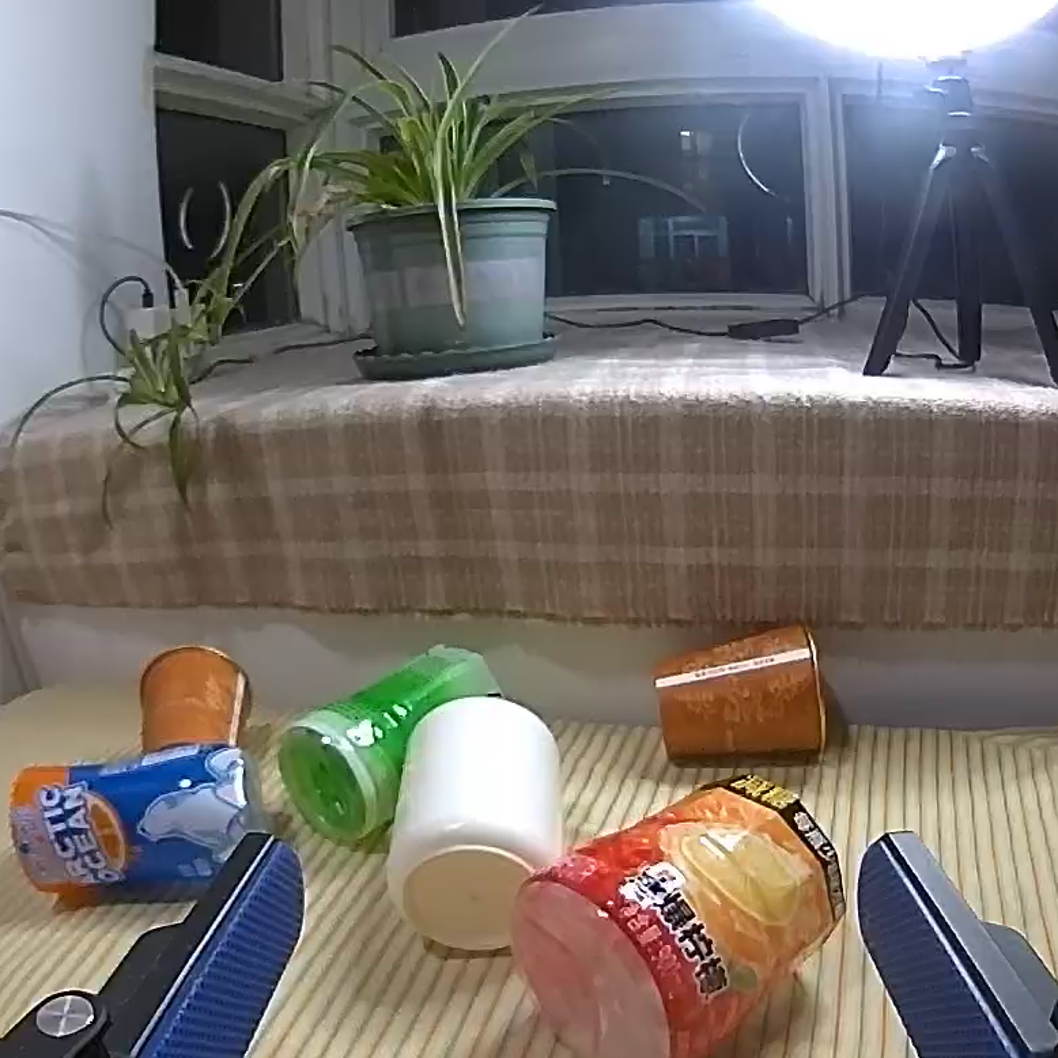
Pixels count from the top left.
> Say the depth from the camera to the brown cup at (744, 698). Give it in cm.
41.0cm.
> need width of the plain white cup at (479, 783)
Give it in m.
0.065m.
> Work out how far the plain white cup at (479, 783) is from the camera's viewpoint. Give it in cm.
32.0cm.
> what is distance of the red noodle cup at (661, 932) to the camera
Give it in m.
0.227m.
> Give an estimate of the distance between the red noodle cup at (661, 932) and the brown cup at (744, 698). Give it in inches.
7.8in.
